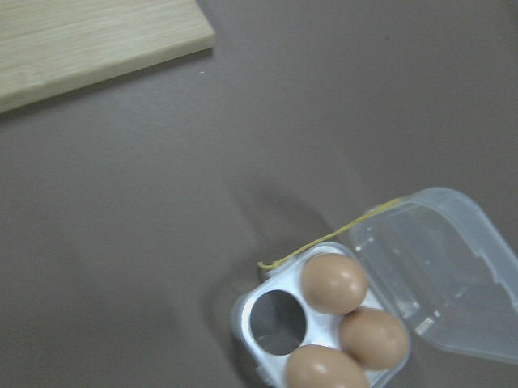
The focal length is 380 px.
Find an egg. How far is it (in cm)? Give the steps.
Pixel: (333, 279)
Opposite edges: (300, 284), (367, 284)
Span in pixels = 367 - 300 = 67 px
Real span ~ 4.3 cm
Depth = focal length * real span / span in pixels = 380 * 4.3 / 67 = 24.4 cm
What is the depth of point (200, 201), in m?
0.285
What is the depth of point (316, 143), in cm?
33.3
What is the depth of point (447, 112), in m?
0.396
